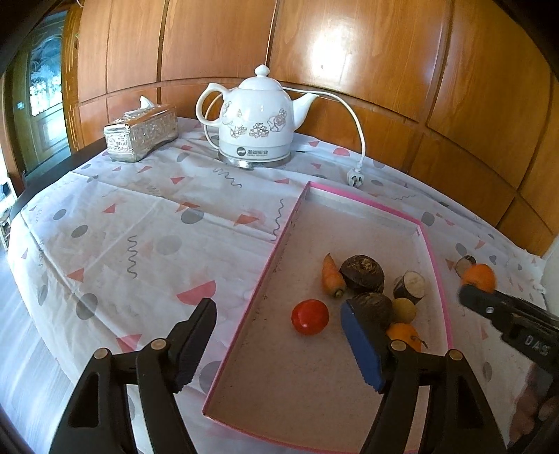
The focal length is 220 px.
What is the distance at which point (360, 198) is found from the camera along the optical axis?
0.947 ft

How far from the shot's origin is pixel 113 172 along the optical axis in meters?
0.329

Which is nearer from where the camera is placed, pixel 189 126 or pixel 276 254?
pixel 276 254

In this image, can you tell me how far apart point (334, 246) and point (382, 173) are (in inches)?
11.66

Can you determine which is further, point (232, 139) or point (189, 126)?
point (189, 126)

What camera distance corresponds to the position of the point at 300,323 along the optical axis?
0.152 meters

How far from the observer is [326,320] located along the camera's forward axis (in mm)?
155

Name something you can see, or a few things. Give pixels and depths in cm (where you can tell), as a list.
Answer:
- carrot (333,278): 18.7 cm
- orange fruit (403,336)
- red tomato (309,317): 15.2 cm
- silver tissue box (141,132): 34.7 cm
- pink-rimmed tray (289,228)
- small yellow fruit (404,310): 16.7 cm

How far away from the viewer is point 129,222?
23.3 cm

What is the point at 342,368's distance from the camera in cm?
14.3

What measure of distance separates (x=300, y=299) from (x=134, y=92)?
846 millimetres

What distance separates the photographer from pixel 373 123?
0.397m

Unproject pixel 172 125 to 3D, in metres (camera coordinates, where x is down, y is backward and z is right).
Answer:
(-0.293, -0.430, -0.262)

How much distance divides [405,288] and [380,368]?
0.492 feet

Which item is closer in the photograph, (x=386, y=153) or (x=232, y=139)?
(x=232, y=139)

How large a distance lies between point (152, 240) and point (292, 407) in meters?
0.218

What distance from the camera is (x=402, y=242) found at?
0.268 meters

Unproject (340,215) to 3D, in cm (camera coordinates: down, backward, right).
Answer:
(-3.9, -29.1, 8.8)
